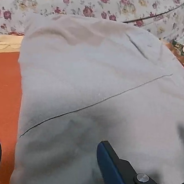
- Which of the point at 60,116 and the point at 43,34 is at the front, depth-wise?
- the point at 60,116
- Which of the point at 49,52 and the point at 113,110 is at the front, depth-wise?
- the point at 113,110
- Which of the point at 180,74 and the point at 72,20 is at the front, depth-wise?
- the point at 180,74
